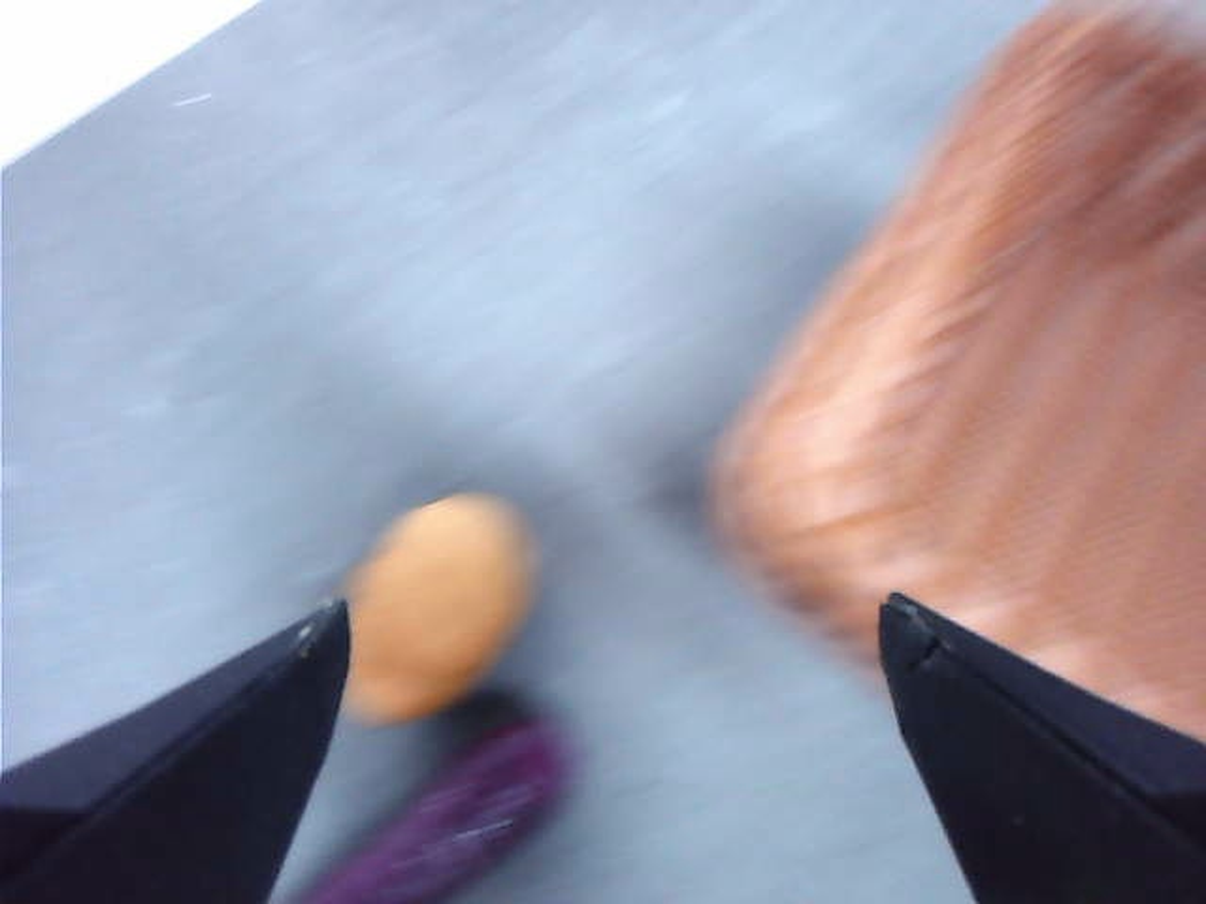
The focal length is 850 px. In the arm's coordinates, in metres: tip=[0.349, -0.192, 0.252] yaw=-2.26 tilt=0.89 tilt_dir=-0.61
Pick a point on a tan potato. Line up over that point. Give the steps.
Tan potato: at (441, 592)
Spot straight below the gripper: (678, 824)
Error right in the picture ≈ -0.086 m
Error up in the picture ≈ 0.078 m
Picture right, in the arm's axes = (cos(yaw), sin(yaw)) = (cos(-2.26), sin(-2.26)) = (-0.636, -0.772)
Picture up, in the arm's axes = (-sin(yaw), cos(yaw)) = (0.772, -0.636)
Move = error right · picture right + error up · picture up = -0.086 · (-0.636, -0.772) + 0.078 · (0.772, -0.636) = (0.115, 0.017) m
Goal = tip + move = (0.349, -0.192) + (0.115, 0.017) = (0.464, -0.175) m
Length of the move = √(0.115² + 0.017²) = 0.116 m
Lined up before moving (within 0.02 m)? 0.116 ≥ 0.02, so no
